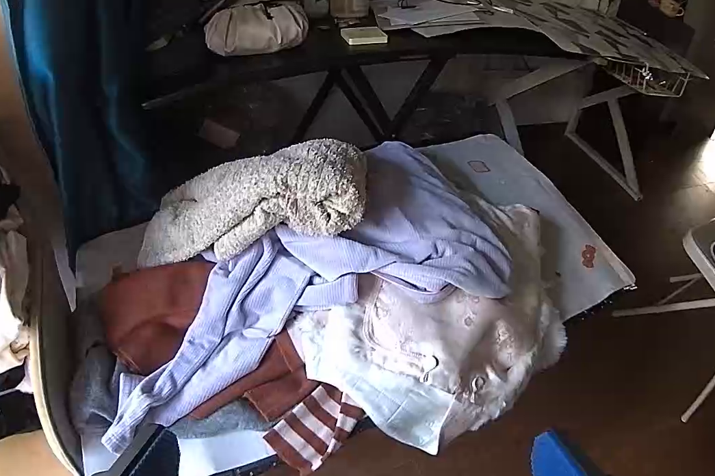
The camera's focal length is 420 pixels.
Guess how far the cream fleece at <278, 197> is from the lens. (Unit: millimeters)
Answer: 484
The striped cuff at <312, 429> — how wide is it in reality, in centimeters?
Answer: 7.5
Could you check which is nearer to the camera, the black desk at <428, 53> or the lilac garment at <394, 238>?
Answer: lilac garment
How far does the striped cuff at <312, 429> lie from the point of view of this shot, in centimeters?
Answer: 50.1
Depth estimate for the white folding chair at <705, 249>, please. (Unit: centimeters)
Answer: 85.4
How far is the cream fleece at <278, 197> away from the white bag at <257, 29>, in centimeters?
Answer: 44.1
